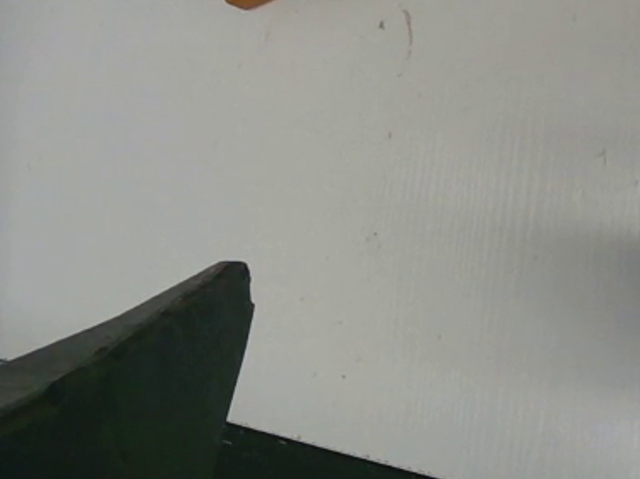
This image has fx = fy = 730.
The depth of the spot at pixel column 289, row 24 exceeds that of the spot at pixel column 608, row 31 by 10.9 centimetres.
The vector from the spot at pixel column 269, row 419 to the spot at pixel column 130, row 39 has a length of 26.0 centimetres.
As the crow flies, the spot at pixel column 608, row 31 to the spot at pixel column 78, row 361 is 29.3 centimetres.
